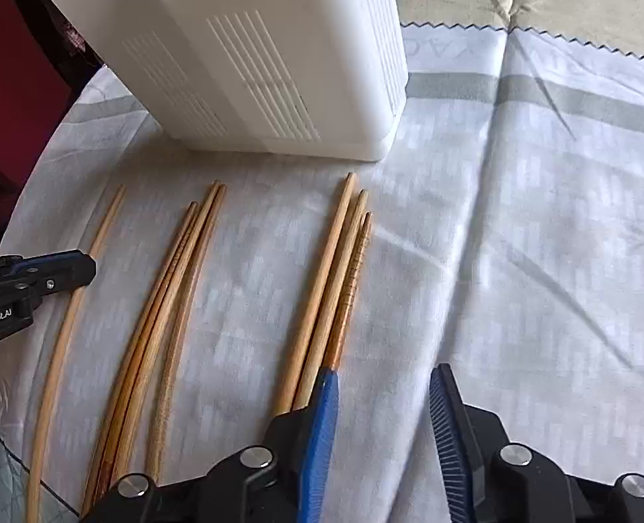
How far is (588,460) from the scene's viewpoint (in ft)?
0.38

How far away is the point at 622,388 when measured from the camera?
0.12m

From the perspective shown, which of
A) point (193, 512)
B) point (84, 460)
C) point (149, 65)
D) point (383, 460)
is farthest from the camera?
point (84, 460)

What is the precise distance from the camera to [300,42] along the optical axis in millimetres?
130

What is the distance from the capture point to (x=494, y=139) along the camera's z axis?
7.14 inches

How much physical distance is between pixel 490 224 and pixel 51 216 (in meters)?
0.32

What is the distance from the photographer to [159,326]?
0.19 meters

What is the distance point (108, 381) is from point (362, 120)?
187 mm

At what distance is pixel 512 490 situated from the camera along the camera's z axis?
0.07 meters

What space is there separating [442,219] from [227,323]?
0.11 meters

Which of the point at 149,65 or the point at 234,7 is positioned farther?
the point at 149,65

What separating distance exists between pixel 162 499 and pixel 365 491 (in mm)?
96

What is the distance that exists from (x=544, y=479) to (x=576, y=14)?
290mm

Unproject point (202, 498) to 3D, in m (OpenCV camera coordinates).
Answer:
(-0.024, 0.044, 0.066)

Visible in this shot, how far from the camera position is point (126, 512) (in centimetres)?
6.0

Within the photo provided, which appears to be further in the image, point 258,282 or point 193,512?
point 258,282

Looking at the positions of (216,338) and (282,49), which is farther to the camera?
(216,338)

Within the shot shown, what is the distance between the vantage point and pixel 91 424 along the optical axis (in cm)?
19.1

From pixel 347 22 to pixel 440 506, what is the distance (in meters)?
0.18

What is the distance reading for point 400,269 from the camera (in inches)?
6.71

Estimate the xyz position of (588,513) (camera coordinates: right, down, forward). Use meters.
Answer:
(0.052, 0.051, 0.058)

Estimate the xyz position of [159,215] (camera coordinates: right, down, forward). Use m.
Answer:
(-0.098, -0.028, 0.230)

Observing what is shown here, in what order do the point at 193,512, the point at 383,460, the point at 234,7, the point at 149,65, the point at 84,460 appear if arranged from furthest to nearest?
the point at 84,460
the point at 149,65
the point at 383,460
the point at 234,7
the point at 193,512
